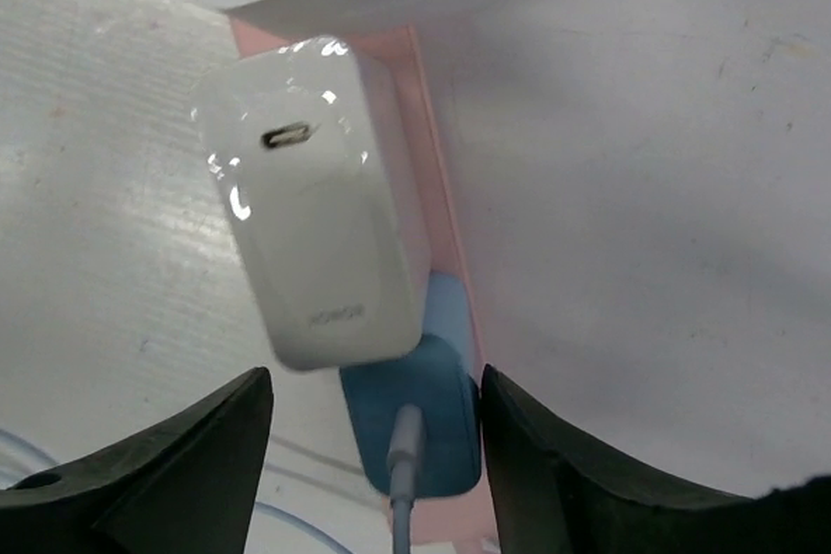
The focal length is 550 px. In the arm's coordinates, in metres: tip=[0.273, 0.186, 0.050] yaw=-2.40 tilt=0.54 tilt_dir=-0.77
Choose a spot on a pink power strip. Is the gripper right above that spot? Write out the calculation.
Pink power strip: at (461, 521)
Where the gripper would land: (373, 382)
Error right in the picture ≈ 0.027 m
Error up in the picture ≈ -0.060 m
Picture right, in the arm's axes = (cos(yaw), sin(yaw)) = (cos(-2.40), sin(-2.40)) = (-0.737, -0.675)
Picture up, in the arm's axes = (-sin(yaw), cos(yaw)) = (0.675, -0.737)
Move = error right * picture right + error up * picture up = 0.027 * (-0.737, -0.675) + (-0.060) * (0.675, -0.737) = (-0.060, 0.026) m
Target = tip + move = (0.273, 0.186) + (-0.060, 0.026) = (0.213, 0.212) m
Length of the move = sqrt((-0.060)^2 + 0.026^2) = 0.065 m
Lined up (within 0.02 m)? 0.065 >= 0.02, so no
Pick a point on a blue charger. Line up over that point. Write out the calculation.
Blue charger: at (430, 379)
Where the gripper would land: (373, 382)
Error right in the picture ≈ 0.015 m
Error up in the picture ≈ 0.015 m
Picture right, in the arm's axes = (cos(yaw), sin(yaw)) = (cos(-2.40), sin(-2.40)) = (-0.737, -0.675)
Picture up, in the arm's axes = (-sin(yaw), cos(yaw)) = (0.675, -0.737)
Move = error right * picture right + error up * picture up = 0.015 * (-0.737, -0.675) + 0.015 * (0.675, -0.737) = (-0.001, -0.021) m
Target = tip + move = (0.273, 0.186) + (-0.001, -0.021) = (0.272, 0.165) m
Length of the move = sqrt((-0.001)^2 + (-0.021)^2) = 0.021 m
Lined up before moving (within 0.02 m)? 0.021 >= 0.02, so no
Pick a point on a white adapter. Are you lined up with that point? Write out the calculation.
White adapter: at (302, 131)
Where the gripper would land: (373, 382)
Error right in the picture ≈ -0.006 m
Error up in the picture ≈ 0.066 m
Picture right, in the arm's axes = (cos(yaw), sin(yaw)) = (cos(-2.40), sin(-2.40)) = (-0.737, -0.675)
Picture up, in the arm's axes = (-sin(yaw), cos(yaw)) = (0.675, -0.737)
Move = error right * picture right + error up * picture up = -0.006 * (-0.737, -0.675) + 0.066 * (0.675, -0.737) = (0.049, -0.045) m
Target = tip + move = (0.273, 0.186) + (0.049, -0.045) = (0.322, 0.141) m
Length of the move = sqrt(0.049^2 + (-0.045)^2) = 0.067 m
Lined up (within 0.02 m)? 0.067 >= 0.02, so no
